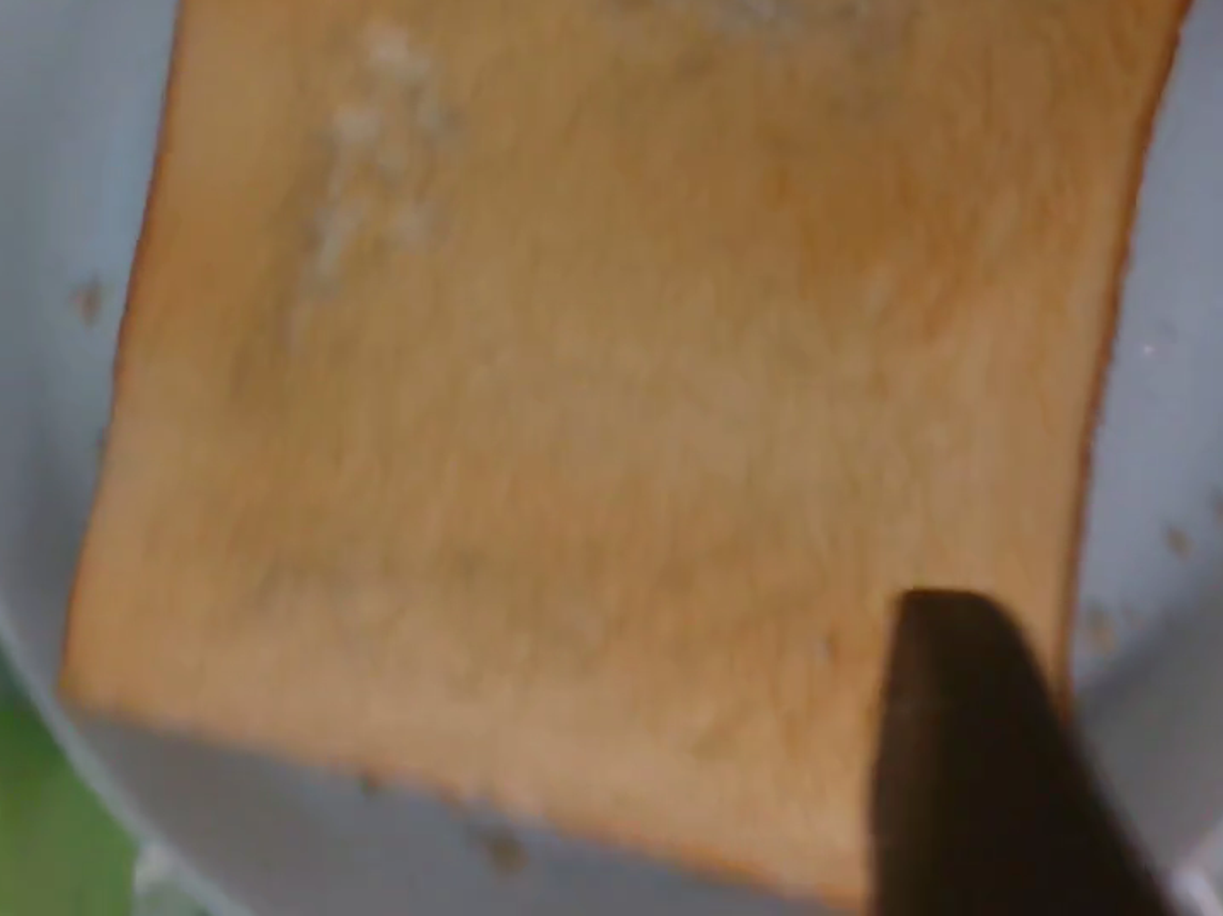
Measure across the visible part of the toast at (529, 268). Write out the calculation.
Physical size ≈ 11.0 cm
Edge pixels: (148, 202), (1105, 369)
Size in pixels = √((1105 - 148)² + (369 - 202)²) = 971 px
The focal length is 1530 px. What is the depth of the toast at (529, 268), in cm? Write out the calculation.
Depth = focal length × physical size / size in pixels = 1530 × 11.0 / 971 = 17.3 cm
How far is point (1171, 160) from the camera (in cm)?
18.3
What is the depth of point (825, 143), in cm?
16.2
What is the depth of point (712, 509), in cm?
16.3
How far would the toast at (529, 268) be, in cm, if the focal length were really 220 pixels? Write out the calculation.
Depth = focal length × physical size / size in pixels = 220 × 11.0 / 971 = 2.5 cm
